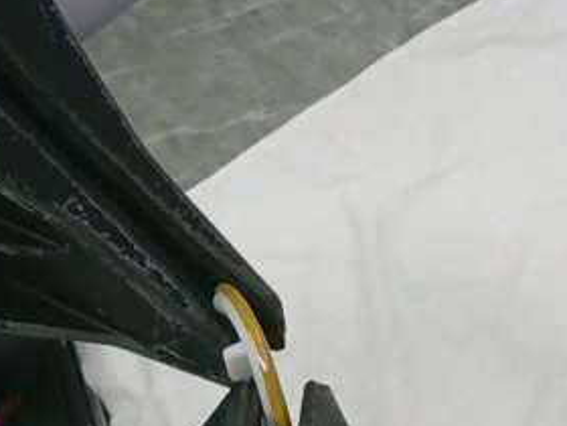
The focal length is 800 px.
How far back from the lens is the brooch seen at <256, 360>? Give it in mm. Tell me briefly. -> It's 142 millimetres away.
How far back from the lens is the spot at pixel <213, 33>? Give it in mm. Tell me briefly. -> It's 667 millimetres away.
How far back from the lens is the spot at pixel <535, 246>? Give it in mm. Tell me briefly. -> It's 473 millimetres away.
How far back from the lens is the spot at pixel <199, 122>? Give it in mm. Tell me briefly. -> It's 634 millimetres away.
